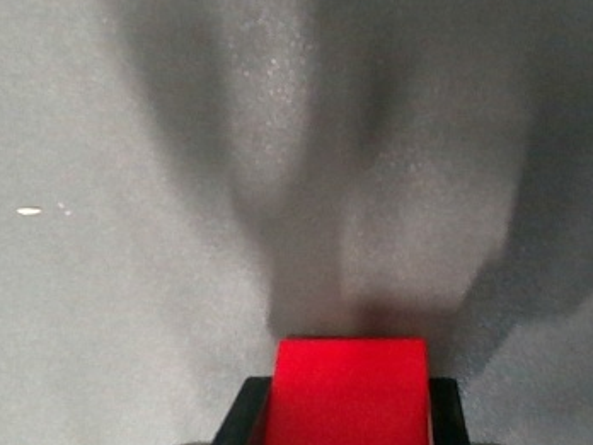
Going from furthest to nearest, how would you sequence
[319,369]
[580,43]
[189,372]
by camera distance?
1. [189,372]
2. [319,369]
3. [580,43]

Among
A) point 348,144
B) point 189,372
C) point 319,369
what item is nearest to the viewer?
point 348,144

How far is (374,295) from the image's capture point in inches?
5.69

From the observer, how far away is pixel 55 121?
0.419ft

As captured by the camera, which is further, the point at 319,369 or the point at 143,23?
the point at 319,369

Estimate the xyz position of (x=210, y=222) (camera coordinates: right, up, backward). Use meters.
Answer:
(-0.017, 0.000, -0.138)

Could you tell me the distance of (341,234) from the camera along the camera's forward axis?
13.4cm

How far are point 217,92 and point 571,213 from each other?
0.069 m

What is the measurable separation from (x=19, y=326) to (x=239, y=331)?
0.056m

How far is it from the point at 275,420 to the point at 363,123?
0.216ft

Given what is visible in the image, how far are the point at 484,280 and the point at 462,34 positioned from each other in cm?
5.6

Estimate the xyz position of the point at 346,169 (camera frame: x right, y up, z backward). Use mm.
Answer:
(10, 10, -123)

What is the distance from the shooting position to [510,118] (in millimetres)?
109

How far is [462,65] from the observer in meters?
0.104

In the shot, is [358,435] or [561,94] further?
[358,435]

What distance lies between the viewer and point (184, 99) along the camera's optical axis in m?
0.119

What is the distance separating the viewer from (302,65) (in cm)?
11.0

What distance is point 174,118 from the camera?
0.122 m

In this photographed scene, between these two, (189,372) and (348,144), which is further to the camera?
(189,372)

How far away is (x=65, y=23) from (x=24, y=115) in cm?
2.3

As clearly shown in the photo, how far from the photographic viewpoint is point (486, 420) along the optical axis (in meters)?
0.169

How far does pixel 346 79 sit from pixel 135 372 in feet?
0.348

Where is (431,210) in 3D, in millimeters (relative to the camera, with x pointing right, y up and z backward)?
(26, 2, -126)
